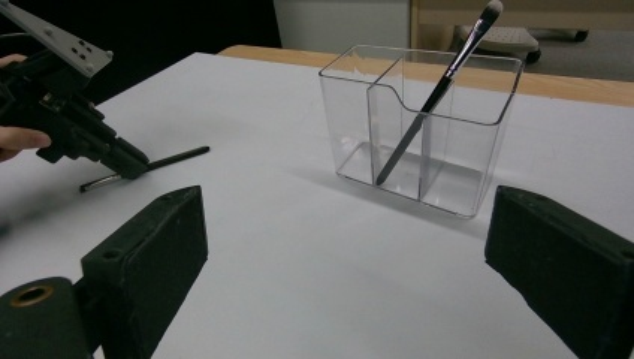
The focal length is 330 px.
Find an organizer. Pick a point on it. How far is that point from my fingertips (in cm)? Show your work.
Where the fingertips would meet: at (341, 204), depth ≈ 11.2 cm
Organizer: at (379, 80), depth ≈ 23.1 cm
Ahead = object depth − fingertip depth = 23.1 − 11.2 = 11.9 cm
Right of the fingertips ≈ 3.6 cm
Down from the fingertips ≈ -8.0 cm
Total distance = √(ahead² + right² + down²) = √(11.9² + 3.6² + (-8.0)²) = 14.8 cm
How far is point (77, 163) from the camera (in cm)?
39.9
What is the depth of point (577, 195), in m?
0.25
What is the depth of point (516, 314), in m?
0.19
